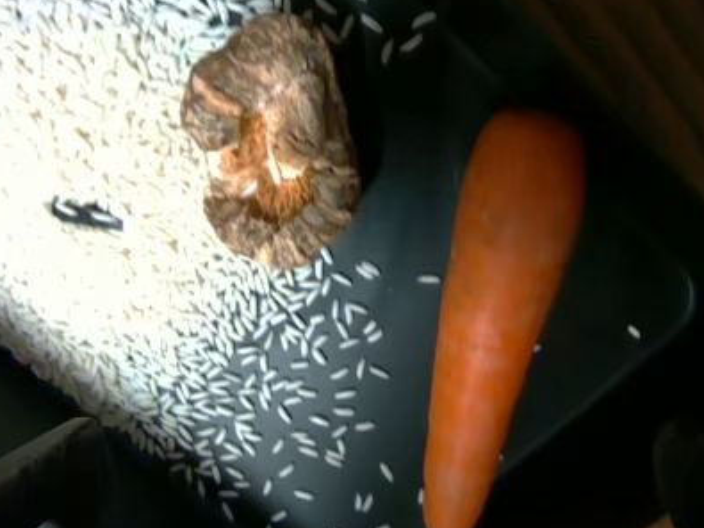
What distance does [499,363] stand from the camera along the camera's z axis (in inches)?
5.87

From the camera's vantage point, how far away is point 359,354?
0.608ft

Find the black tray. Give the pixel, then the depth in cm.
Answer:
[592, 330], 17.5 cm

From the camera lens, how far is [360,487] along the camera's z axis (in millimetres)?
201

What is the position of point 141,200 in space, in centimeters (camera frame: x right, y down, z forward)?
(-6.3, -1.9, 17.7)

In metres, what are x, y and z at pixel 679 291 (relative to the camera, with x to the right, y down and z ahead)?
(0.098, 0.008, 0.168)

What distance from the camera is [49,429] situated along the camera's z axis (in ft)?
0.644

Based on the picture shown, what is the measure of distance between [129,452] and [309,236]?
0.108 metres

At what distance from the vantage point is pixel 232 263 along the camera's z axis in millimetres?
180

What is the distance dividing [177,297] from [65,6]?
0.293 feet

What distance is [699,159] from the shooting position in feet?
0.519

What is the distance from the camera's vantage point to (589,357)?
0.178 m

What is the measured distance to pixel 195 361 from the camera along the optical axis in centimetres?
19.2

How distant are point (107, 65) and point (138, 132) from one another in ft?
0.066

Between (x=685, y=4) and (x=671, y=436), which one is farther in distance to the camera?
(x=685, y=4)

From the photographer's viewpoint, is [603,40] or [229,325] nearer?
[603,40]

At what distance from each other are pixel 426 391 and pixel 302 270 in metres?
0.056

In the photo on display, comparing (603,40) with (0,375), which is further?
(0,375)
